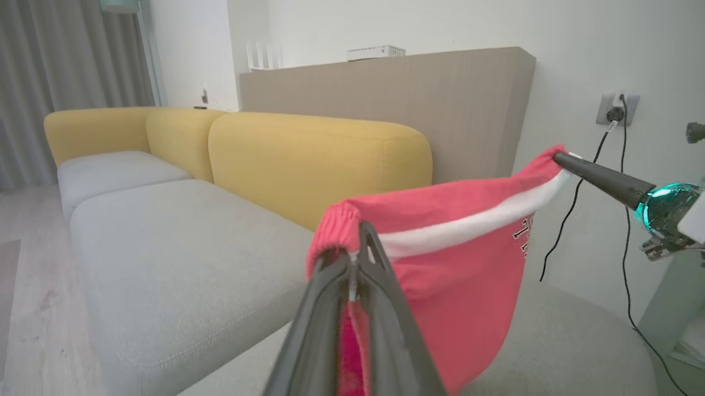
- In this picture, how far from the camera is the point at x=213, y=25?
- The depth is 159.5 cm.
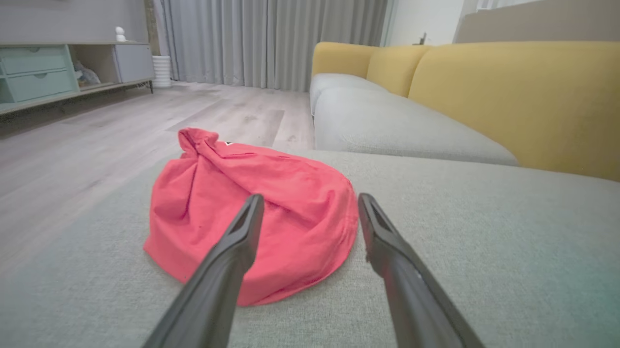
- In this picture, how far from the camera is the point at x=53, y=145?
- The depth is 118.3 cm.
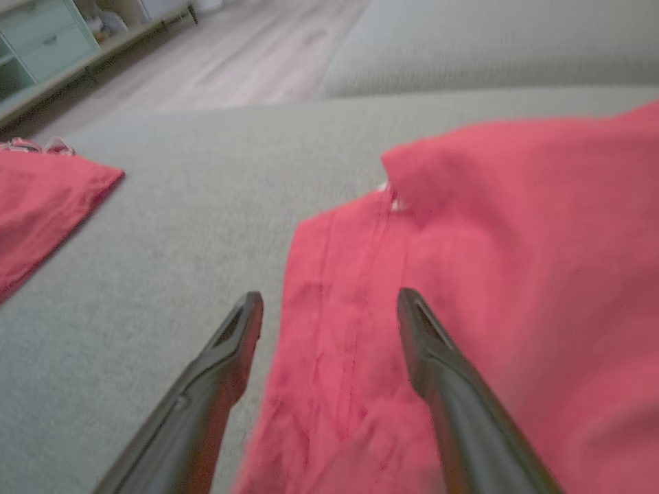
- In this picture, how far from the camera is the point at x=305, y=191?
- The depth is 22.8 cm.
